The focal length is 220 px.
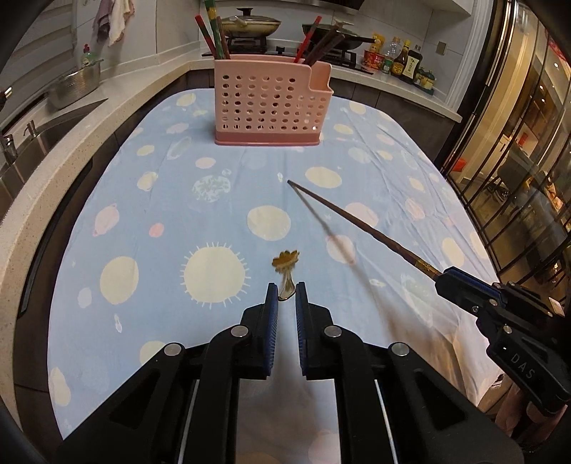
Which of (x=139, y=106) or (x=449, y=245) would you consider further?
(x=139, y=106)

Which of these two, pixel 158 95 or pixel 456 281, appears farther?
pixel 158 95

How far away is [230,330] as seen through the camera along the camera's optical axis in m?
0.079

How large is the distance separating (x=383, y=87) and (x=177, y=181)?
0.892 meters

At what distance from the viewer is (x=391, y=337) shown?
0.605 feet

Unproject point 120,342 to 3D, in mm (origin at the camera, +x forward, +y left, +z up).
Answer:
(141, 154, -103)

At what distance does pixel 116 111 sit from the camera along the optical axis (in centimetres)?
29.7

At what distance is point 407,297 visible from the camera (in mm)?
214

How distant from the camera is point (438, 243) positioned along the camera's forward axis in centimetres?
27.1

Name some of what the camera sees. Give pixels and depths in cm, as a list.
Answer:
- pink perforated utensil holder (269, 104): 28.6 cm
- blue cloth (160, 232): 21.8 cm
- gold spoon (286, 266): 21.9 cm

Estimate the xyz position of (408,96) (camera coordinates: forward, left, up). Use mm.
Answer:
(725, -542, 601)

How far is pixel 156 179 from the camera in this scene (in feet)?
0.861

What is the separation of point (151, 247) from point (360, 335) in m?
0.232

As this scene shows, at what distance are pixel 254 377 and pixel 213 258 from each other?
0.520 feet

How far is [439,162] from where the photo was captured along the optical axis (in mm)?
1027

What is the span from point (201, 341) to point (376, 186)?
0.314 meters

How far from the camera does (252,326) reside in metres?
0.085

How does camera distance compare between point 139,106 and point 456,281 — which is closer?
point 456,281
